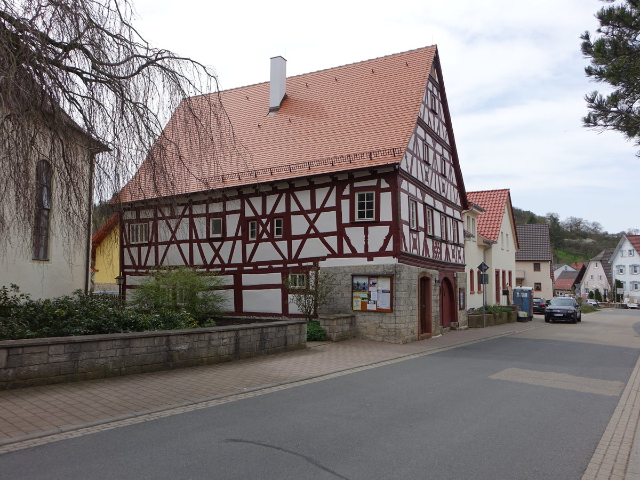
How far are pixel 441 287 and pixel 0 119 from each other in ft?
57.6

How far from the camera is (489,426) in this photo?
6.23 metres

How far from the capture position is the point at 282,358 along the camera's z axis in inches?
465

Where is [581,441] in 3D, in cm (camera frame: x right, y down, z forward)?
(295, 227, 577)

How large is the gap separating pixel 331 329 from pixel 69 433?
10.2m

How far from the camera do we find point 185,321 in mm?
12391

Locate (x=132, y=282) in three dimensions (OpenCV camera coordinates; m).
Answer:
(-8.06, 1.84, 21.92)

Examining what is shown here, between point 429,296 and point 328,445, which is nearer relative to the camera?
point 328,445

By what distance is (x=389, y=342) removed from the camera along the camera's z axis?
624 inches

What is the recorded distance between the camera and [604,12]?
9094mm

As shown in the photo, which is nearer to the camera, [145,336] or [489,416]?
[489,416]

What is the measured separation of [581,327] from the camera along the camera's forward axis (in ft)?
89.1

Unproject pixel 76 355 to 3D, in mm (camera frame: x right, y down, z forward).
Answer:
(-3815, 1806, 8000)

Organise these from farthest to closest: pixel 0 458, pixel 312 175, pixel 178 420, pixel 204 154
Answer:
pixel 312 175 > pixel 204 154 > pixel 178 420 > pixel 0 458

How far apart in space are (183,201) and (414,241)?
10.4 meters

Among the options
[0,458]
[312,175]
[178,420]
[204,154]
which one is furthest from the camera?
[312,175]

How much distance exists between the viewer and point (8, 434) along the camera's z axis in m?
5.41

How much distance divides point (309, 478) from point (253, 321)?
46.8 feet

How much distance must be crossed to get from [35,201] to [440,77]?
1799 cm

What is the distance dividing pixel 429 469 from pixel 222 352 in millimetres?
6735

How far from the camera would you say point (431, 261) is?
19359mm

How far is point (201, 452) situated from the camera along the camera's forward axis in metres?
5.01

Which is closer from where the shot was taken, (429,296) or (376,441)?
(376,441)
